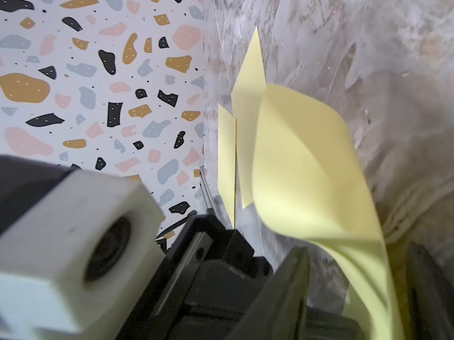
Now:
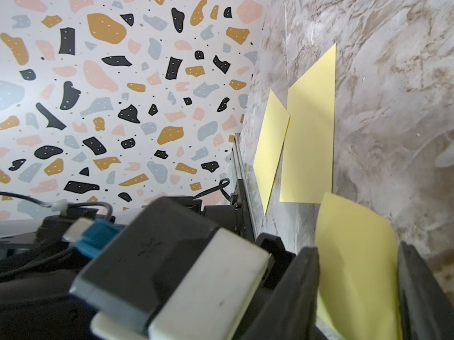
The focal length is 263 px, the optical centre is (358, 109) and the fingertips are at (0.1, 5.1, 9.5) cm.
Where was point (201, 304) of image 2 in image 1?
[43, 235]
